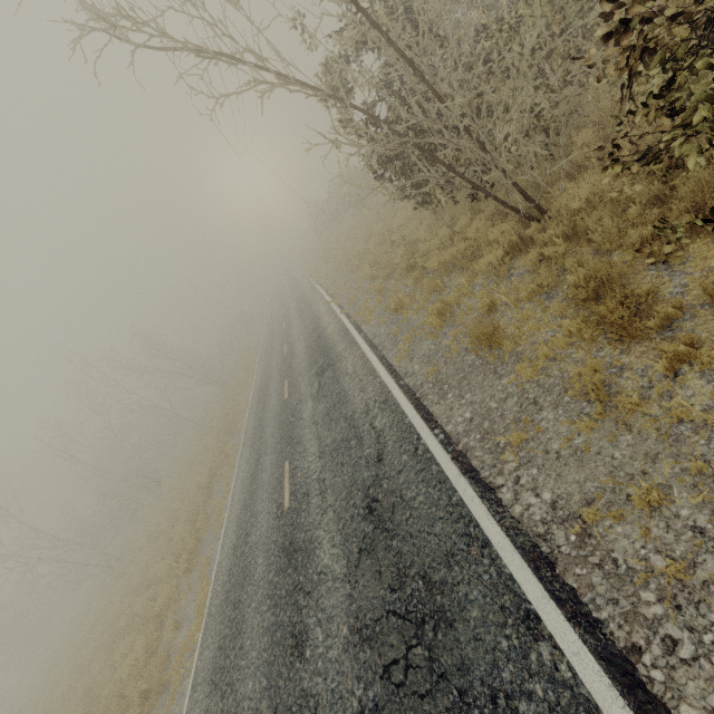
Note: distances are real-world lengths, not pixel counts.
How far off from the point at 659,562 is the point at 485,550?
1.47m

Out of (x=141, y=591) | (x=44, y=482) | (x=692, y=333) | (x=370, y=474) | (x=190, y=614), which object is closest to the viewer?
(x=692, y=333)

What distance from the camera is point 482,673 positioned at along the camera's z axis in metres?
3.10

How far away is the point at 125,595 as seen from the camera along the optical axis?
1723cm

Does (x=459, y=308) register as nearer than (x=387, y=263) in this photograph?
Yes

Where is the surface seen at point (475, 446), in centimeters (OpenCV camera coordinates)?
(162, 122, 486)

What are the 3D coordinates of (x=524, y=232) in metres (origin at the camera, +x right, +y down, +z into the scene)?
(3.10, -2.29, 6.59)

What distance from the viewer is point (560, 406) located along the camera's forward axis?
4191mm

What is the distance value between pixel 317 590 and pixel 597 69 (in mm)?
11101

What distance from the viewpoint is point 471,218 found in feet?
30.8

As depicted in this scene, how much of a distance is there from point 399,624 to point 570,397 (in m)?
3.22

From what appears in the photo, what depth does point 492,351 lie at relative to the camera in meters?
5.75

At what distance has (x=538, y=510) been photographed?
369 cm

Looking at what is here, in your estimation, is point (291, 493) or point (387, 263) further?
point (387, 263)

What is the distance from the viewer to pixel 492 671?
3.05m

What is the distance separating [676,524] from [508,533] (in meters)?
1.40

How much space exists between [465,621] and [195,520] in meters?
13.9

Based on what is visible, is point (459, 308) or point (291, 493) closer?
point (459, 308)

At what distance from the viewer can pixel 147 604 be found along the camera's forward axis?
13336mm

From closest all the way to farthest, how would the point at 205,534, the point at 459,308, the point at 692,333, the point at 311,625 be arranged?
the point at 692,333 < the point at 311,625 < the point at 459,308 < the point at 205,534

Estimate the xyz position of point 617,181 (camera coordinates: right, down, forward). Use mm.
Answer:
(3708, -2501, 5082)

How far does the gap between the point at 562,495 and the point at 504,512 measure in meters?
0.63

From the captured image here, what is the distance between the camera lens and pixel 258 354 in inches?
1192
